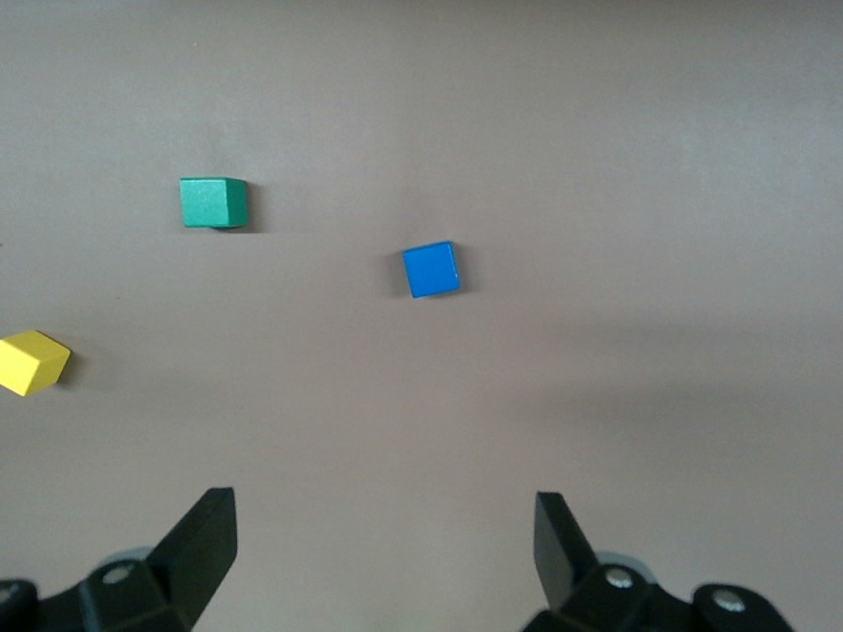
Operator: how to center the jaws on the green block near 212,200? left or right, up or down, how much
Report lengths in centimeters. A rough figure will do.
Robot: 20 centimeters left and 14 centimeters up, roughly.
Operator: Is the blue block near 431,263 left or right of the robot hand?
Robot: For the blue block near 431,263, it's right.
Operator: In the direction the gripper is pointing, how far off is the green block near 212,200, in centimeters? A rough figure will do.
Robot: It's 36 centimeters.
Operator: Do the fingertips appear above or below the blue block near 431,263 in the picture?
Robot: In the picture, the fingertips are below the blue block near 431,263.
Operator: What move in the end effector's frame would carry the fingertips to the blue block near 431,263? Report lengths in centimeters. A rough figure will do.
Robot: You'd move 2 centimeters right, 7 centimeters up and 36 centimeters forward.
